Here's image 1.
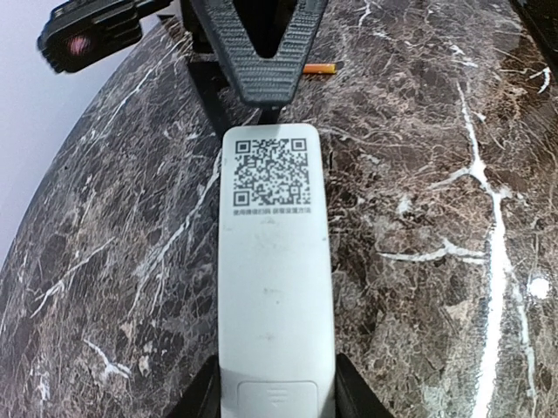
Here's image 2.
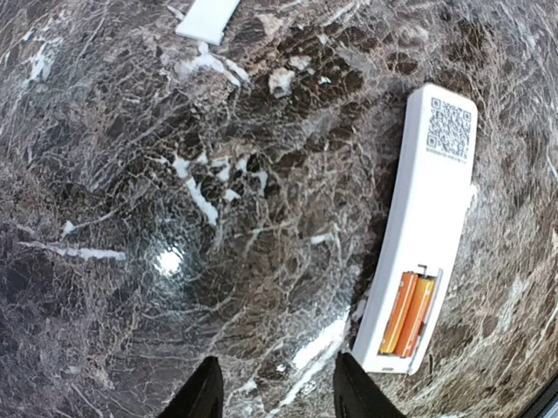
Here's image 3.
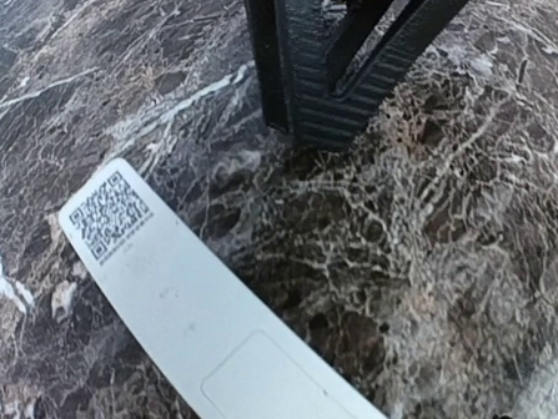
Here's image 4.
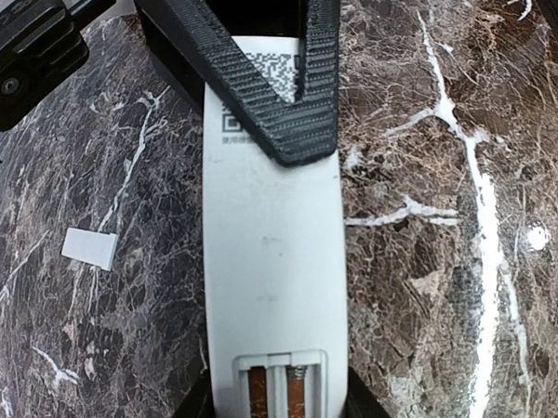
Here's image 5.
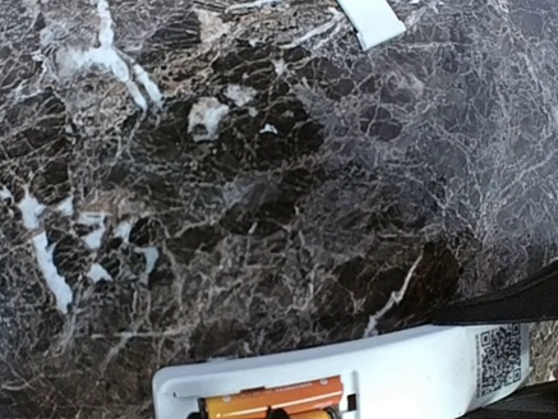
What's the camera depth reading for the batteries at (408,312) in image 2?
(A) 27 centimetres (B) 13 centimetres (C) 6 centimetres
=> B
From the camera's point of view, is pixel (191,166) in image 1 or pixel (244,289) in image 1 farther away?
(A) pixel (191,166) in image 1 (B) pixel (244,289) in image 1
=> A
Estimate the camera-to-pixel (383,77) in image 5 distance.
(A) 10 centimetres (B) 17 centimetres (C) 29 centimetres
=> B
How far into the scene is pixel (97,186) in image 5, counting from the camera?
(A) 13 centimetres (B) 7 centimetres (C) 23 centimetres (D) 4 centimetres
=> A
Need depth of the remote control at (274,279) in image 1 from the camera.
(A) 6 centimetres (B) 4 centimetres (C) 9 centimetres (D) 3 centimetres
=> C
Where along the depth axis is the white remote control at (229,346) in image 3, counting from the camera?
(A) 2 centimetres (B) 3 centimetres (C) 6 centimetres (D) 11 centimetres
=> D
